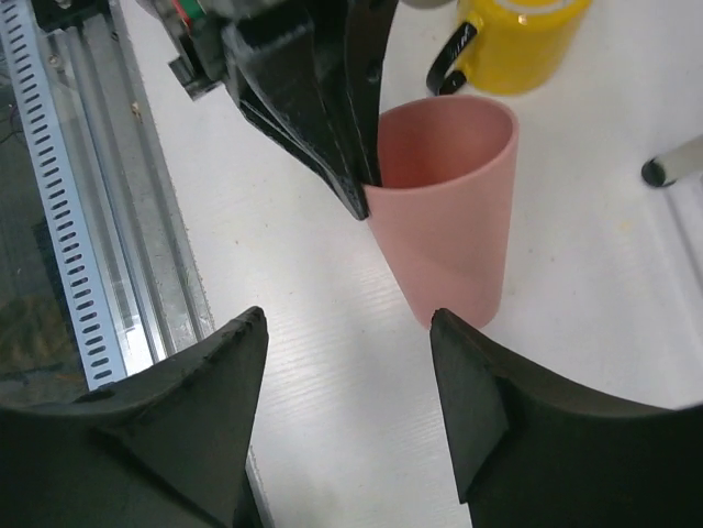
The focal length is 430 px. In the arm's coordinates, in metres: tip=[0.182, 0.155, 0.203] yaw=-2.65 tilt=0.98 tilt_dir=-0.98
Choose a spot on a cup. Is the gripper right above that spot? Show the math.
Cup: pixel (441, 208)
Where the gripper would land: (388, 311)
Offset right in the image ≈ 0.034 m
Offset up in the image ≈ 0.046 m
Image right, in the arm's axes = (cos(yaw), sin(yaw)) = (cos(-2.65), sin(-2.65)) = (-0.882, -0.472)
Image up, in the arm's axes = (-sin(yaw), cos(yaw)) = (0.472, -0.882)
Move = offset right × image right + offset up × image up = 0.034 × (-0.882, -0.472) + 0.046 × (0.472, -0.882) = (-0.008, -0.057) m
Goal = tip + move = (0.182, 0.155) + (-0.008, -0.057) = (0.174, 0.098) m
Length of the move = √((-0.008)² + (-0.057)²) = 0.058 m
Lined up (within 0.02 m)? 0.058 ≥ 0.02, so no
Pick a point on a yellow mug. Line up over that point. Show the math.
Yellow mug: pixel (509, 44)
Where the gripper would land: (388, 311)
Offset right in the image ≈ 0.084 m
Offset up in the image ≈ 0.173 m
Image right, in the arm's axes = (cos(yaw), sin(yaw)) = (cos(-2.65), sin(-2.65)) = (-0.882, -0.472)
Image up, in the arm's axes = (-sin(yaw), cos(yaw)) = (0.472, -0.882)
Move = offset right × image right + offset up × image up = 0.084 × (-0.882, -0.472) + 0.173 × (0.472, -0.882) = (0.008, -0.192) m
Goal = tip + move = (0.182, 0.155) + (0.008, -0.192) = (0.190, -0.037) m
Length of the move = √(0.008² + (-0.192)²) = 0.192 m
Already lined up (within 0.02 m)? 0.192 ≥ 0.02, so no
